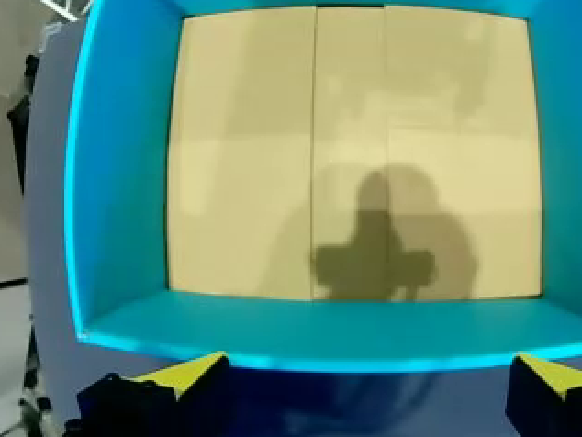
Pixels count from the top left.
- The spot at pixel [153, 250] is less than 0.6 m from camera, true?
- yes
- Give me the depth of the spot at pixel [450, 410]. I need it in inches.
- 12.7 in
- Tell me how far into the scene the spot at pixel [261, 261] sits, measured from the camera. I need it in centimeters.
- 35.3 cm
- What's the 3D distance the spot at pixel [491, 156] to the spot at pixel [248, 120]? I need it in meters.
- 0.224 m
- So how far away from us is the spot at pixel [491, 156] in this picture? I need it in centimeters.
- 30.9 cm
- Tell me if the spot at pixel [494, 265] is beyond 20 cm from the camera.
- yes
